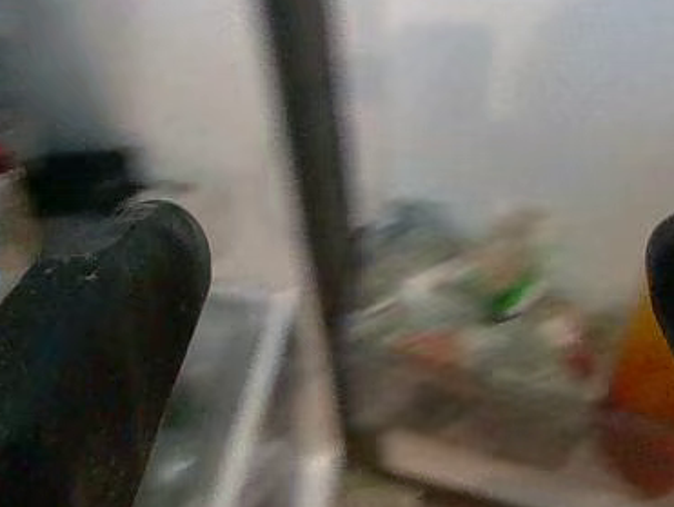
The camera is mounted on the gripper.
**Say the depth of the spot at (562, 337). Round it. Tell me briefly.**
Around 40 cm.

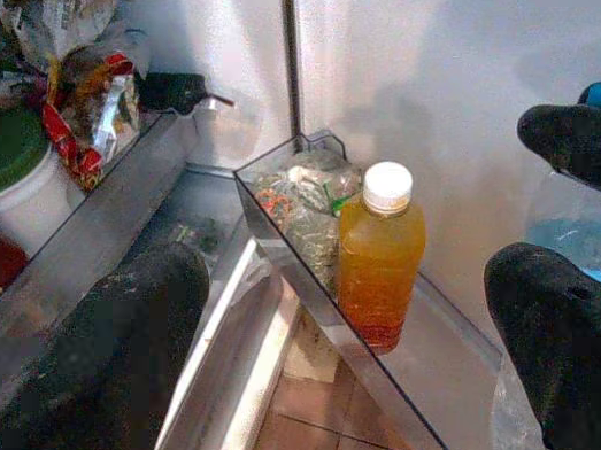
**Say the depth of the spot at (405, 311). Round it. Tell me briefly.**
Around 38 cm.

